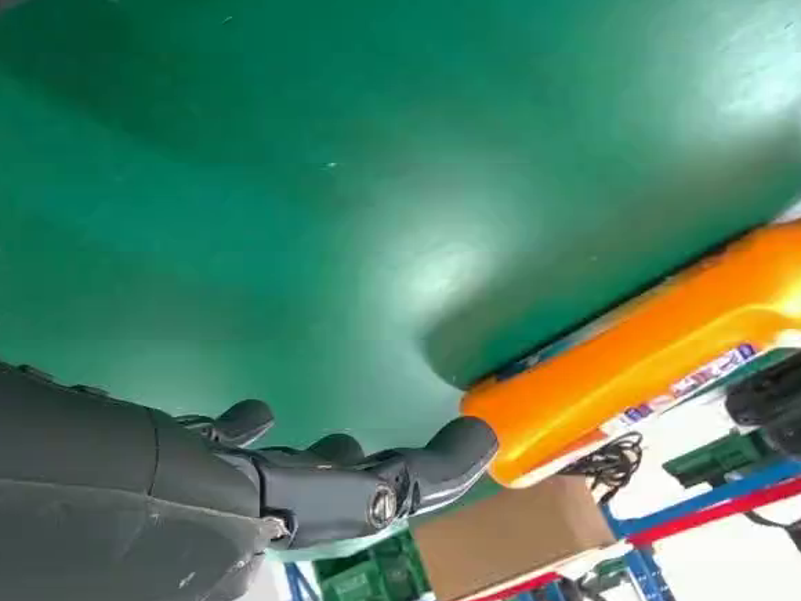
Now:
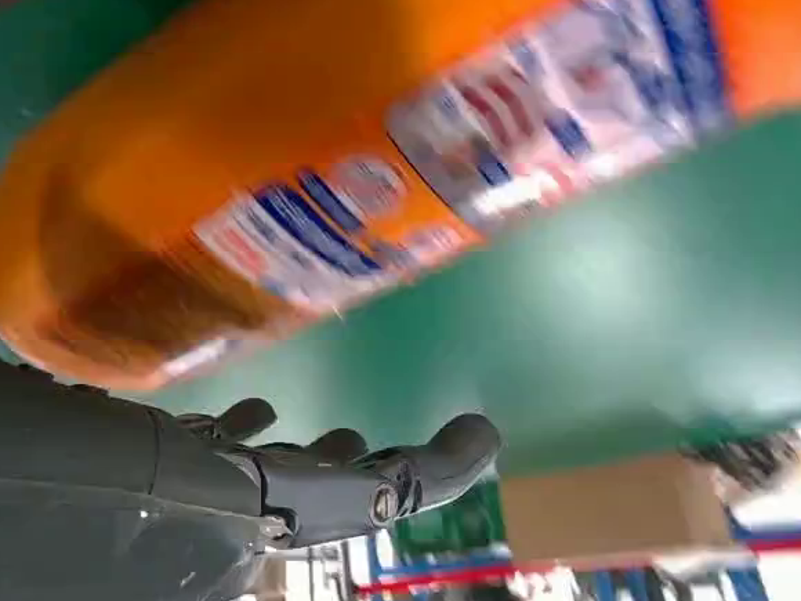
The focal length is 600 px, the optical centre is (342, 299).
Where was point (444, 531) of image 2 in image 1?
[372, 591]
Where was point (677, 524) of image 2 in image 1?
[567, 535]
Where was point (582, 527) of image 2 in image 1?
[491, 557]
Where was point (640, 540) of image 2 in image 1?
[540, 557]
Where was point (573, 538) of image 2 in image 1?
[486, 569]
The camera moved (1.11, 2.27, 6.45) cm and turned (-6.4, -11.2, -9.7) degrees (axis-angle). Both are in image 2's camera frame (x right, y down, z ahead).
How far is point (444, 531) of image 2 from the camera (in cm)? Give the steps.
Same point in image 1: (372, 591)
Lens distortion: small
With the camera's turn undone = (372, 591) rotated by (6.4, 11.2, 9.7) degrees = (444, 528)
Disparity in y = 528 - 531 = -3 px, too small to triangulate
Depth by eye: about 212.8 cm
